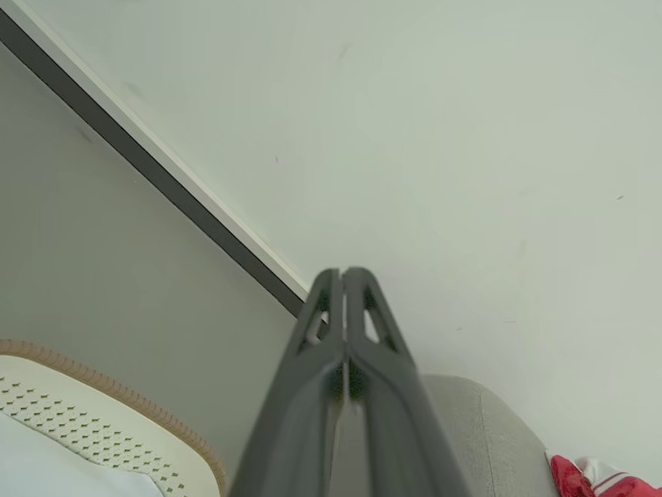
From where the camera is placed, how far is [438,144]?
0.667 meters

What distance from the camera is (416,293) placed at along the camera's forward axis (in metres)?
0.863

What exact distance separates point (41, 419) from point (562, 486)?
64.2 cm

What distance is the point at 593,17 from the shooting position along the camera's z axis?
21.33 inches

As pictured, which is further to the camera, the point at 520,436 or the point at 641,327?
the point at 641,327

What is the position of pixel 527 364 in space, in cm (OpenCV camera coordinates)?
(40.8, 24.2, 96.5)

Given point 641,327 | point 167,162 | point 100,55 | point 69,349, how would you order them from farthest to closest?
point 641,327
point 167,162
point 100,55
point 69,349

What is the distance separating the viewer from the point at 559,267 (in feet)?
2.596

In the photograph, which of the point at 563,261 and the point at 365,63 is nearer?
the point at 365,63

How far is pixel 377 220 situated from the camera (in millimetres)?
762

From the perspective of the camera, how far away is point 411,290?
2.813 feet

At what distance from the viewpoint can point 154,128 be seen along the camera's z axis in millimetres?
687

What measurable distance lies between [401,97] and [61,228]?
478 mm

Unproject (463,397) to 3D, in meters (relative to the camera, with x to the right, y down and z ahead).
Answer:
(0.185, 0.207, 0.649)

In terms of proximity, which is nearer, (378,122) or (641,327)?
(378,122)

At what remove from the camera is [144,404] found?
1.363 ft

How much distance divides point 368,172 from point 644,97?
1.244ft

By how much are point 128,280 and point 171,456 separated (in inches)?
10.93

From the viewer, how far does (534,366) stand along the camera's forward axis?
0.967 m

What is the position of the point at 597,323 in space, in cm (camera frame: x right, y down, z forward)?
(50.2, 14.2, 87.0)

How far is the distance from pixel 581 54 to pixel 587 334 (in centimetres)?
55.0

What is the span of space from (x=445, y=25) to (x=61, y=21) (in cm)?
49.6

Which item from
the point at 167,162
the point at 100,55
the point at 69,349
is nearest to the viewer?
the point at 69,349
